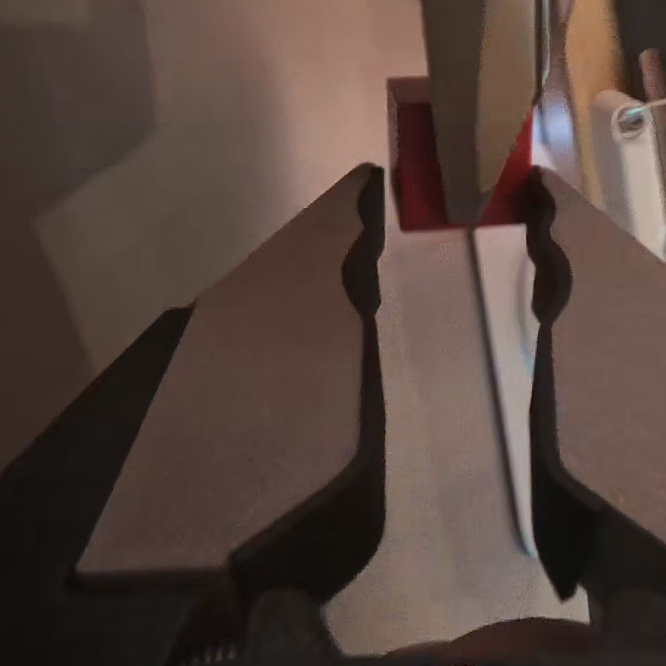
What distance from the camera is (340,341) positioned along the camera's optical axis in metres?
0.092

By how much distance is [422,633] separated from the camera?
0.259 m

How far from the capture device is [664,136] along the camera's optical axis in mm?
243

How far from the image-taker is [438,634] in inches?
10.64

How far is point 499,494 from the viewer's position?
1.079 feet

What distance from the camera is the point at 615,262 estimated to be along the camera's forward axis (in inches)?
3.84

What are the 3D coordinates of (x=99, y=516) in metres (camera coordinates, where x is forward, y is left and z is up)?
(0.076, 0.021, -0.017)

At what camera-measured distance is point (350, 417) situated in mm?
81

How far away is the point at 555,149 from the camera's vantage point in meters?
0.383

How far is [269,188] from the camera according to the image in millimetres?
207
